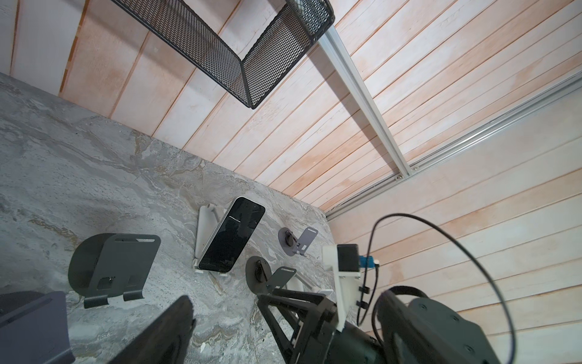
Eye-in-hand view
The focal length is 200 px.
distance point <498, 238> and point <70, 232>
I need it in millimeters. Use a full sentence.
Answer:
The 3D distance between point <498, 238> and point <70, 232> comes to 1014 millimeters.
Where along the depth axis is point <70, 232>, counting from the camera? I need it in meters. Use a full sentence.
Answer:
The distance between the lens and point <70, 232> is 0.271 meters.
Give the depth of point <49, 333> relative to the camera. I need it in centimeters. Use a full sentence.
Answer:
Point <49, 333> appears at a camera distance of 18.2 centimeters.
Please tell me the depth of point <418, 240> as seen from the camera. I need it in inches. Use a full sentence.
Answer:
Point <418, 240> has a depth from the camera of 29.8 inches.
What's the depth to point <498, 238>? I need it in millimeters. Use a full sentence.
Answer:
The z-distance from the camera to point <498, 238> is 629 millimeters.
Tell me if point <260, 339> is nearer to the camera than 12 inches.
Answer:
no
